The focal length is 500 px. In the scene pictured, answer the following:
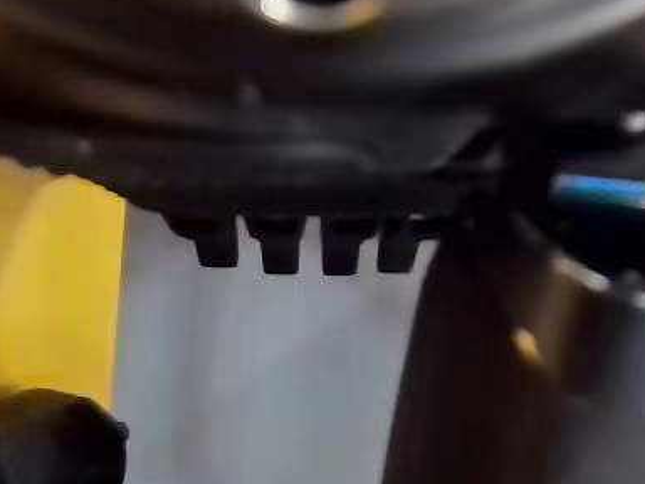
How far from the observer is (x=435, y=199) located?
0.064 m

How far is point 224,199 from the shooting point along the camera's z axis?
0.212 feet

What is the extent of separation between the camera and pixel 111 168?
0.058 metres

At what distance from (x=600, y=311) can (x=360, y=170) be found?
0.094 ft

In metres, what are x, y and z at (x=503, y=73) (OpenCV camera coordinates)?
(0.016, -0.015, 0.049)

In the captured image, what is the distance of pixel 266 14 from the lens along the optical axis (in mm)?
46

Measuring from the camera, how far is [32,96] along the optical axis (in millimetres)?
52

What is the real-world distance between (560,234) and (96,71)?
0.162 ft

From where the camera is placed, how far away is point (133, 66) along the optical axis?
4.8cm

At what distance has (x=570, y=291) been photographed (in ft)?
0.151

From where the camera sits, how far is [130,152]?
2.23 inches

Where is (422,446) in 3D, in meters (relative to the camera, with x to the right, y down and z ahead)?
(0.013, 0.026, 0.062)

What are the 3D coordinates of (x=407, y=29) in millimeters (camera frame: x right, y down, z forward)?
(7, -18, 47)

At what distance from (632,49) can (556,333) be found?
0.026 metres

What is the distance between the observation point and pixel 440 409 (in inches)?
2.35

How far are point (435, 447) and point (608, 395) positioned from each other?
23mm
